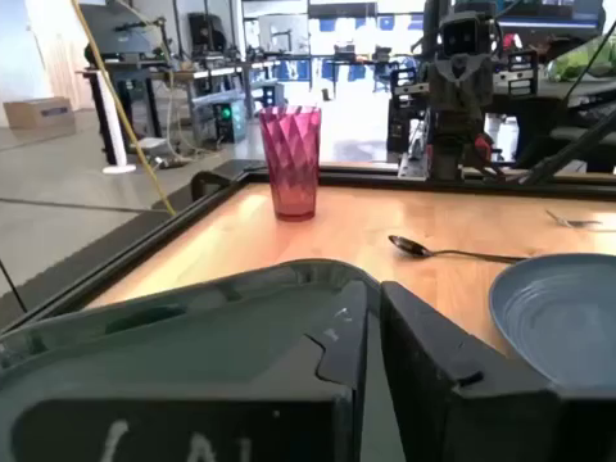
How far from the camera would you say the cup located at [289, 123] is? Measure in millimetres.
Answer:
approx. 565 mm
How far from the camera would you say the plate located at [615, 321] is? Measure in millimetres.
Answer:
approx. 400 mm
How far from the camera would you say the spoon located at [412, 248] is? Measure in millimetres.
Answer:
approx. 534 mm
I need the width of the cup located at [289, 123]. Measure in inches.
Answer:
approx. 2.9 in
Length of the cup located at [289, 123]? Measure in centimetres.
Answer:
approx. 16.4 cm
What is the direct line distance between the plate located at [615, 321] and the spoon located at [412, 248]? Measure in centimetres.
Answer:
approx. 22.9 cm
